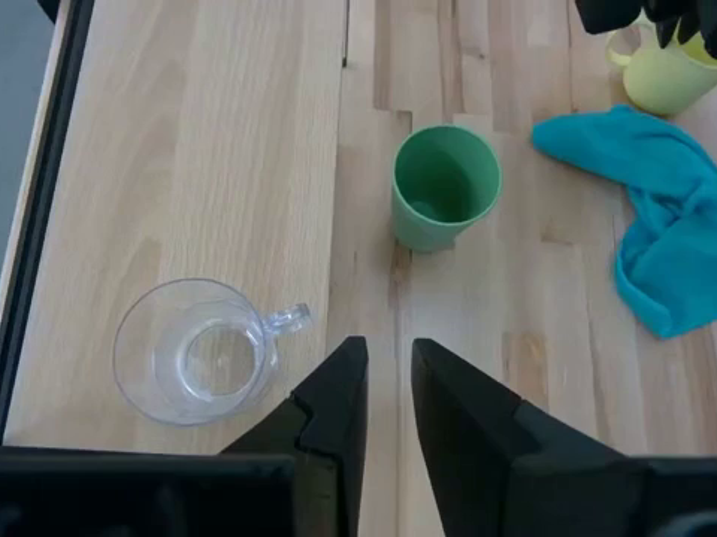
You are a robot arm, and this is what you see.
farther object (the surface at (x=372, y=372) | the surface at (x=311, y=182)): the surface at (x=372, y=372)
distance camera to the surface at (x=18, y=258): 17.4 inches
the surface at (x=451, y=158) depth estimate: 16.3 inches
